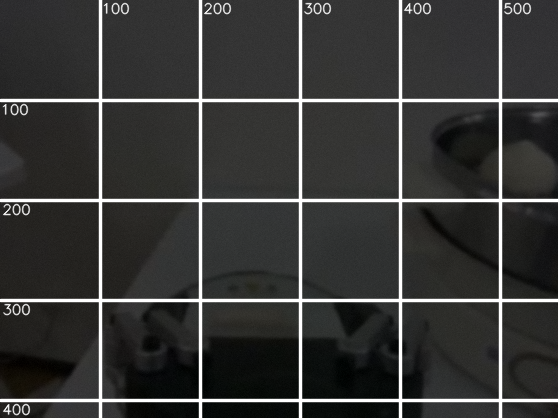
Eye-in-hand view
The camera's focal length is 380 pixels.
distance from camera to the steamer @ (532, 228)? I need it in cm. 29.9
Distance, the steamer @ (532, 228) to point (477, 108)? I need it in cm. 44.6
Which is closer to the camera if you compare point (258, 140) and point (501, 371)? point (501, 371)
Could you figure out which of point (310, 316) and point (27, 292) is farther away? point (27, 292)
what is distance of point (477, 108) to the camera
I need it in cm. 67.5
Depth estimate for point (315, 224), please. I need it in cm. 68.0
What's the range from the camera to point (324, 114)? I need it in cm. 71.3
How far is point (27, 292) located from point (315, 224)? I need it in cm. 95.7
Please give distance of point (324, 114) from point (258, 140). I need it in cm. 13.8
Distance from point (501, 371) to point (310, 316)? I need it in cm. 20.4
